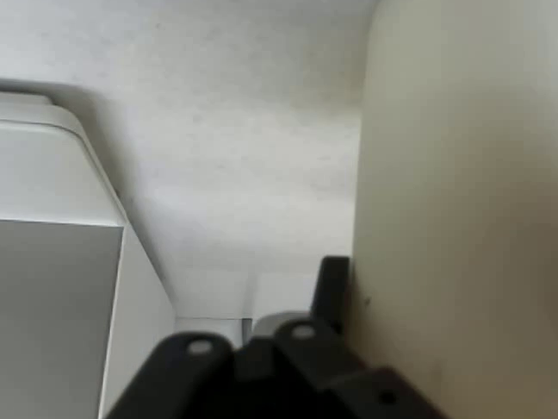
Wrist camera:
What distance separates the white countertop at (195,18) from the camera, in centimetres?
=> About 19.1 cm from the camera.
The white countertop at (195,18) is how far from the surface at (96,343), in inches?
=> Just about 6.3 in.
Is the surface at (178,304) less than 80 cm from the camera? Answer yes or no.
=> yes
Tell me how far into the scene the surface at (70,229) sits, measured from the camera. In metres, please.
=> It's roughly 0.306 m from the lens.
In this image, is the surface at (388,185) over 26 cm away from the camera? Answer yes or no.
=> no
